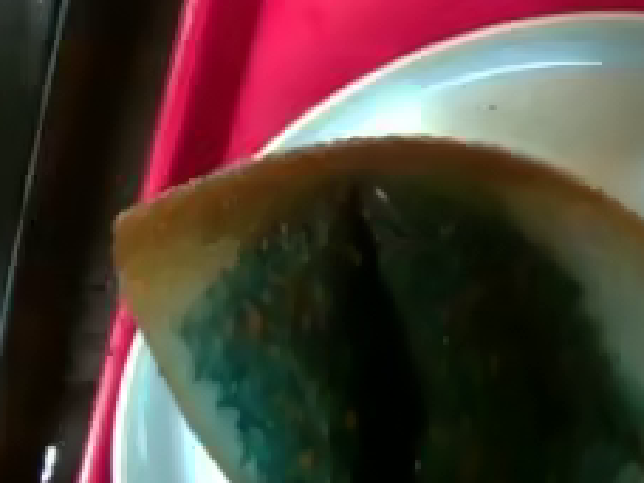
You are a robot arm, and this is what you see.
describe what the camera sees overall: A close, blurry view of a wedge-shaped object with a tan-orange rim and a dark green middle. It's over a white plate on a pinkish-red tray. The area to the left of the tray is dark.
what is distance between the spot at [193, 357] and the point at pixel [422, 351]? 1.8 cm
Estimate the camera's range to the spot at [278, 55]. 18.1 cm
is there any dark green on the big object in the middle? Yes, dark green.
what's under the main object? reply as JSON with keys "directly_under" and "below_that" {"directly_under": "white plate", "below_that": "pinkish-red tray"}
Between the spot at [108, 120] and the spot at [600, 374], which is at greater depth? The spot at [108, 120]
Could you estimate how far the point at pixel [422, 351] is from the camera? 7.1 cm
